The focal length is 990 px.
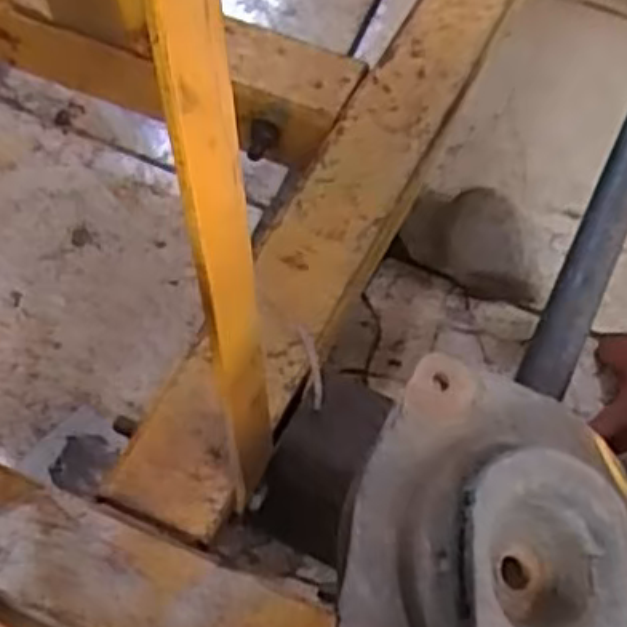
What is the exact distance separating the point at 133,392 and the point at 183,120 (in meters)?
0.470

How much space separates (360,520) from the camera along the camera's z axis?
32.6 centimetres

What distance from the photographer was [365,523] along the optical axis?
1.070ft

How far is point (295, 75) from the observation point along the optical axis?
0.726 metres

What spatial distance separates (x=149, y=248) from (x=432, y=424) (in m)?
0.522

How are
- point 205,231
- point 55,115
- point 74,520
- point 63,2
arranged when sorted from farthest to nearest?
point 55,115
point 63,2
point 74,520
point 205,231

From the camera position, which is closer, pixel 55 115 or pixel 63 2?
pixel 63 2

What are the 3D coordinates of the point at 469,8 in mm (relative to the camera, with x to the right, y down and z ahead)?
(117, -233, 767)

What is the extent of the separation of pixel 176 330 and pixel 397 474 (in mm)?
486

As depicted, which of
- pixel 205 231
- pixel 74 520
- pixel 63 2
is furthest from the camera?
pixel 63 2

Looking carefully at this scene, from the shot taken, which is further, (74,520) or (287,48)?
(287,48)

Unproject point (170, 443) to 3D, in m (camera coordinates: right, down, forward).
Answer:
(-0.086, 0.077, 0.582)

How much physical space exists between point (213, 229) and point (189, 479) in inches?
9.29

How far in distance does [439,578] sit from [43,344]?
51.3 centimetres

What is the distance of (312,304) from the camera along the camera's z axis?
643 mm

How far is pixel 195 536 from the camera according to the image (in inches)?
22.35

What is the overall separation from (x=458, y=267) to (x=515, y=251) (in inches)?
1.89

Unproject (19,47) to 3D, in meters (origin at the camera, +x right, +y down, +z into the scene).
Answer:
(-0.227, -0.205, 0.740)

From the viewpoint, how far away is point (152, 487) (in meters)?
0.572

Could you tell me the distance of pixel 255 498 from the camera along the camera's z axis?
60.8 cm

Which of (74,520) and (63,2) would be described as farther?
(63,2)

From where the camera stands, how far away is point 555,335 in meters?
0.439

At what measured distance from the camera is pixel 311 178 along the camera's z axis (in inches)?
26.91
